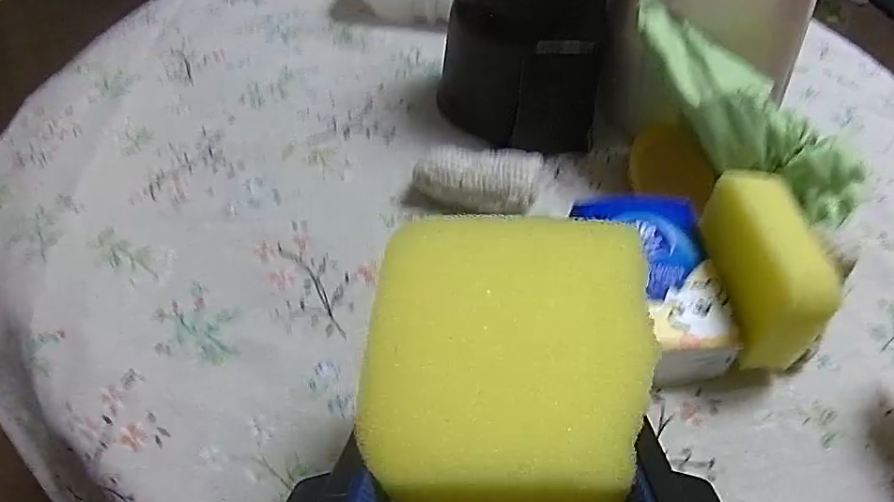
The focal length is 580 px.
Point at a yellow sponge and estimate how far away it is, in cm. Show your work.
Position in the image: (505, 367)
Edge pixels: (360, 368), (653, 372)
Size in the image = √((653 - 360)² + (372 - 368)²) = 293 px
True size ≈ 5.8 cm
Depth = focal length · true size / size in the image = 580 · 5.8 / 293 = 11.5 cm
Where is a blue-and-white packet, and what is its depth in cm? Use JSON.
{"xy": [660, 245], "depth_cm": 22.0}
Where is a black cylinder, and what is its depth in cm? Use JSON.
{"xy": [529, 29], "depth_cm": 24.5}
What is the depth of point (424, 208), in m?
0.255
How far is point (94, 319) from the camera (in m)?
0.194
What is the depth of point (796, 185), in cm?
23.7
